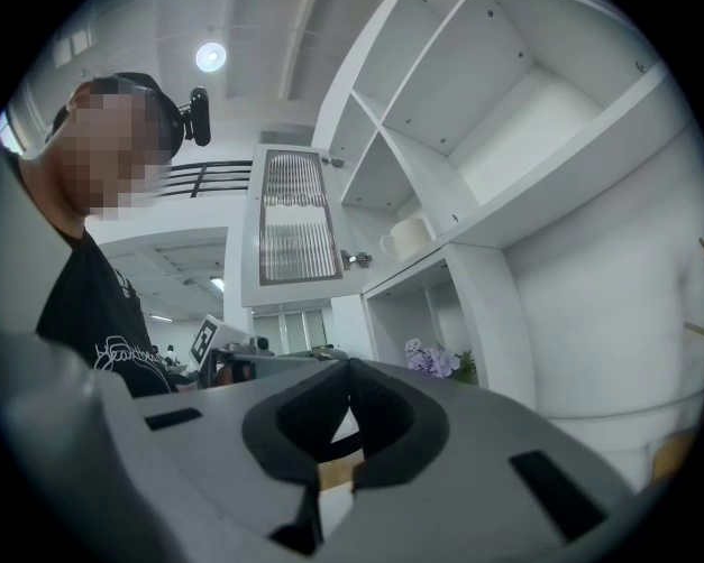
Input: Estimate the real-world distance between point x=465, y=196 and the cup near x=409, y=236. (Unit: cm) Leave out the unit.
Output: 16.9
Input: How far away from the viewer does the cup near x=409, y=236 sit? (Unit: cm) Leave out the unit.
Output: 33.2
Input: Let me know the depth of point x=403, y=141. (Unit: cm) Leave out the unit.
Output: 29.6
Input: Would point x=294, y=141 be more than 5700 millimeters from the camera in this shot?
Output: No.
